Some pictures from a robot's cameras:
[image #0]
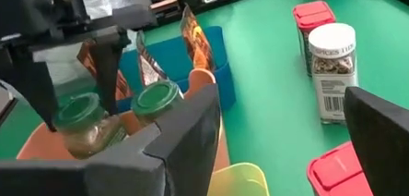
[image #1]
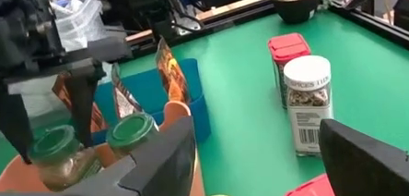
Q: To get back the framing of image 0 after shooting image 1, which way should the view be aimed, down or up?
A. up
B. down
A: B. down
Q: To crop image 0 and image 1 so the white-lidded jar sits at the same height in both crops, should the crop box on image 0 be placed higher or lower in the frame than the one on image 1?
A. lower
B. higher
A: B. higher
